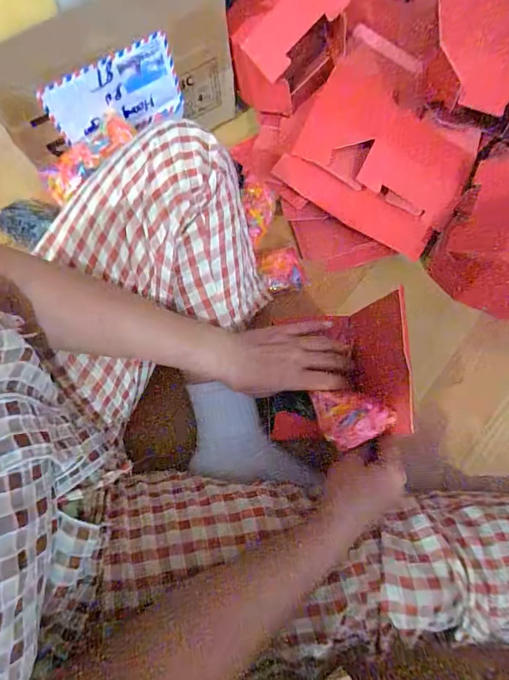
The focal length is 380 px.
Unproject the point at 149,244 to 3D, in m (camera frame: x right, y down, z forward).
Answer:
(-0.109, -0.100, 0.401)

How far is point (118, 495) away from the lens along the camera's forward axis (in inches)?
15.75

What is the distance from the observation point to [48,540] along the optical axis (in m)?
0.235

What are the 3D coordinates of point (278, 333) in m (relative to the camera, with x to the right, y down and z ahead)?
(0.026, -0.007, 0.429)

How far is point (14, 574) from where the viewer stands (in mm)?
193

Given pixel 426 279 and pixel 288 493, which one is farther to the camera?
pixel 426 279

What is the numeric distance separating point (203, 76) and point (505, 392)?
2.022 feet

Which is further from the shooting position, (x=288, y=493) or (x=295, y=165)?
(x=295, y=165)

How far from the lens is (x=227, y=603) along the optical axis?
1.073 ft

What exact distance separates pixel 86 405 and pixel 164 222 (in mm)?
213

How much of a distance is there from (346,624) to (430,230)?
0.490 meters

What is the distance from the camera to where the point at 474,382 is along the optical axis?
526 mm

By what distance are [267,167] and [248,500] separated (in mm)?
452

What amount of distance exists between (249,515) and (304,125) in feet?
1.815

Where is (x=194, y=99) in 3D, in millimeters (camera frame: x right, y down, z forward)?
(-92, -367, 585)

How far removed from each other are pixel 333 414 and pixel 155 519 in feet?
0.669

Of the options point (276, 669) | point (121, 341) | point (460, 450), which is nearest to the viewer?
point (276, 669)

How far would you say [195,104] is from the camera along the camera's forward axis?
0.593 m

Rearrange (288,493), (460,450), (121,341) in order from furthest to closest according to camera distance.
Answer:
(460,450)
(288,493)
(121,341)

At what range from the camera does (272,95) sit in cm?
55.4

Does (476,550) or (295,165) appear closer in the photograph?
(476,550)

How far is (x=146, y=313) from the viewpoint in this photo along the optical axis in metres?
0.370

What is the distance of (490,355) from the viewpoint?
1.738ft
